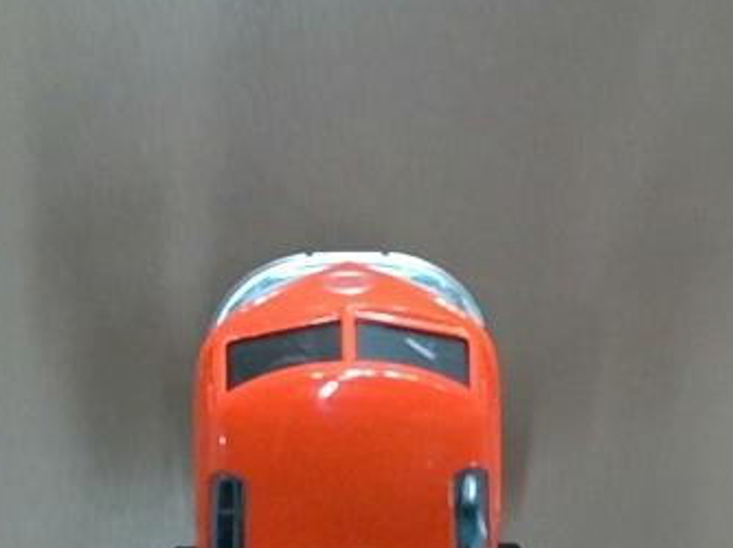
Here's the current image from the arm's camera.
**Is pixel (461, 384) more than 2 in from where the picture was taken? Yes or no?**
Yes

**Please tell me the depth of pixel (104, 492) as seen from the camera. (in inches)**
6.5 in

**What distance separates pixel (694, 268) from the camera (inches)?**
6.7 in

**In this picture, how far from the camera is pixel (422, 540) (inches)?**
4.7 in

**How far is pixel (209, 430) from pixel (461, 384) (inches)?**
1.4 in

